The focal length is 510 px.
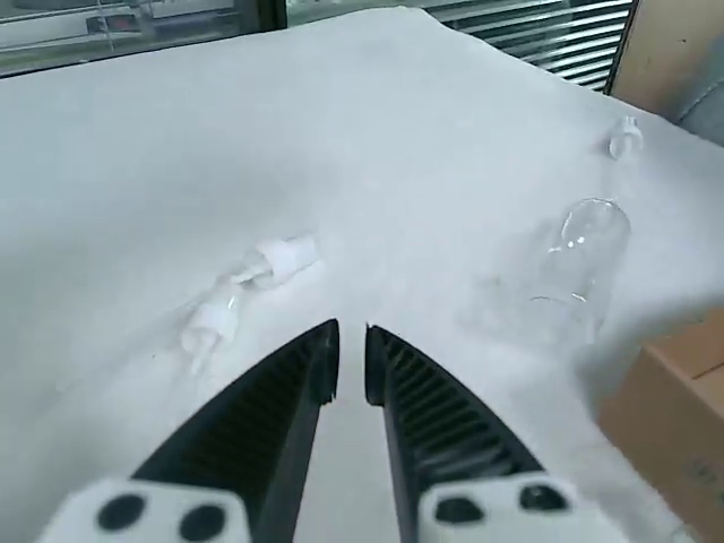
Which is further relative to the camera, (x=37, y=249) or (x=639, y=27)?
(x=639, y=27)

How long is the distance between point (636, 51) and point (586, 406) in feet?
3.05

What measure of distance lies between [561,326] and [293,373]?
0.20 meters

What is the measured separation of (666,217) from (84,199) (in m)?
0.39

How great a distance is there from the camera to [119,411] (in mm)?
226

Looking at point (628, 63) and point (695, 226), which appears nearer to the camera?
point (695, 226)

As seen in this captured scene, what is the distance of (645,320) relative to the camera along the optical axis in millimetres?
279

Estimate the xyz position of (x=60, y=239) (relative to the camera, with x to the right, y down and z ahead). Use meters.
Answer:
(-0.188, -0.020, 0.310)

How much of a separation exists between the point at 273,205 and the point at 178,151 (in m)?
0.10

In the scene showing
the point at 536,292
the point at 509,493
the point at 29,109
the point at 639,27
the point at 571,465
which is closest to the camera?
the point at 509,493

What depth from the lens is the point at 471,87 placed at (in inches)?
19.68

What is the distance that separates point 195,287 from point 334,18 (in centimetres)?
48.4

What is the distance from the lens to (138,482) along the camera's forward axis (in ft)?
0.26

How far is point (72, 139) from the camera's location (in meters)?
0.39

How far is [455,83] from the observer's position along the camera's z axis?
50.8cm

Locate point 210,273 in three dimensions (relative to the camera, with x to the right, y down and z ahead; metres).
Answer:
(-0.092, 0.001, 0.294)

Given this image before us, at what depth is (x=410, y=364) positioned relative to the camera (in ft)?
0.40

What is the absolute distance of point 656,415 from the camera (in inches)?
7.62

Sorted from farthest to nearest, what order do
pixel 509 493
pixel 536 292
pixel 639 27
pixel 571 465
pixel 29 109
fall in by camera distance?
pixel 639 27
pixel 29 109
pixel 536 292
pixel 571 465
pixel 509 493

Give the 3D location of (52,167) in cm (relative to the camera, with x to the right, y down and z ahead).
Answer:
(-22.7, -7.4, 36.5)

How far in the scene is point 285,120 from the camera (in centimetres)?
43.5

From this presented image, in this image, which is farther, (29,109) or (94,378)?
(29,109)

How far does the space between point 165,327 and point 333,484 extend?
121 millimetres
